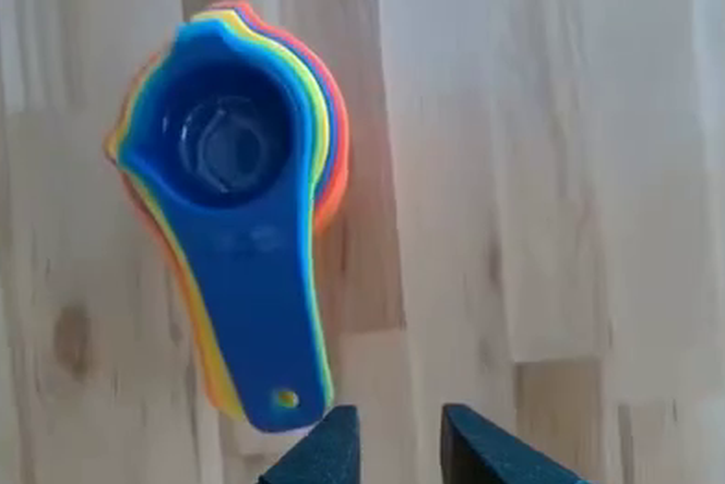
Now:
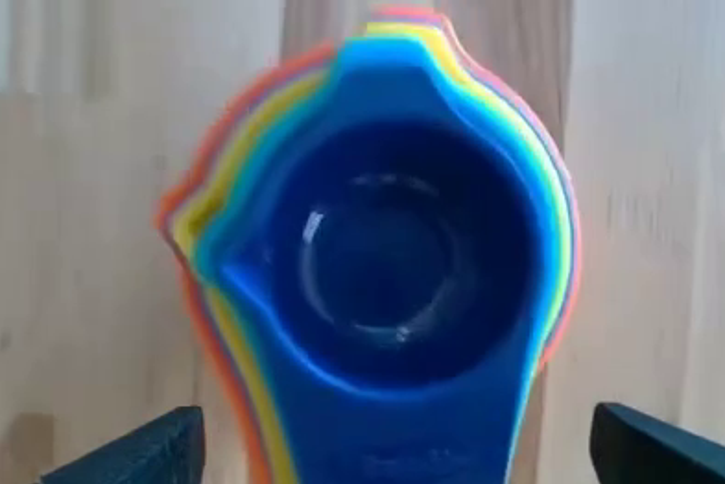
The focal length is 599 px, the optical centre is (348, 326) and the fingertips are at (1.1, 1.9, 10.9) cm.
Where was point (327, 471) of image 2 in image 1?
[203, 257]
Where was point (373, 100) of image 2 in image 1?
[194, 54]
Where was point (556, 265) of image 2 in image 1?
[311, 128]
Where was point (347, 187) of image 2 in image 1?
[201, 106]
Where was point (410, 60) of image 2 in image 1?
[211, 29]
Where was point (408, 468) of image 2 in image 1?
[244, 247]
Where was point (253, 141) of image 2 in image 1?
[140, 90]
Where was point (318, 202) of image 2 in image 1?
[186, 118]
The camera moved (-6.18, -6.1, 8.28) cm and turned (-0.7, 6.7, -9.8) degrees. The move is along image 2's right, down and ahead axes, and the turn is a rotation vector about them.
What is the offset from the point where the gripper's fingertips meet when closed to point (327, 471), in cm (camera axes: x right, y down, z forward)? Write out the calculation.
Same point in image 1: (203, 257)
Lens distortion: small
With the camera's turn undone = (203, 257) rotated by (0.7, -6.7, 9.8) degrees = (142, 216)
Shift in y = 216 - 471 = -255 px
Pixels from centre = 216 - 326 = -110 px
Depth = (focal length · move down - pixels from centre · move ahead) / shift = (599 · (-6.1) - (-110) · 8.28) / (-255) = (-3653.9 - (-910.8)) / (-255) = -2743.1 / (-255) = 10.8 cm
Right of the camera = (x - centre x) · depth / focal length = (327 - 348) · 10.8 / 599 = -0.4 cm
Down from the camera = (y - centre y) · depth / focal length = (471 - 326) · 10.8 / 599 = 2.6 cm
From the fingertips = (right, down, depth) - fingertips = (-0.4, 2.6, 10.8) - (1.1, 1.9, 10.9) = (-1.5, 0.7, -0.1) cm
Between the fingers? yes
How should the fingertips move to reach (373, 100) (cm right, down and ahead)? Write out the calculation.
Same point in image 1: (194, 54)
Lens distortion: small
With the camera's turn undone = (194, 54) rotated by (0.7, -6.7, 9.8) degrees = (168, 7)
Shift in x = 168 - 373 = -205 px
Pixels from centre = 168 - 348 = -180 px
Depth = (focal length · move right - pixels from centre · move ahead) / shift = (599 · (-6.18) - (-180) · 8.28) / (-205) = (-3701.82 - (-1490.4)) / (-205) = -2211.42 / (-205) = 10.8 cm
Right of the camera = (x - centre x) · depth / focal length = (373 - 348) · 10.8 / 599 = 0.5 cm
Down from the camera = (y - centre y) · depth / focal length = (100 - 326) · 10.8 / 599 = -4.1 cm
From the fingertips = (right, down, depth) - fingertips = (0.5, -4.1, 10.8) - (1.1, 1.9, 10.9) = (-0.6, -6.0, -0.1) cm
Between the fingers? no
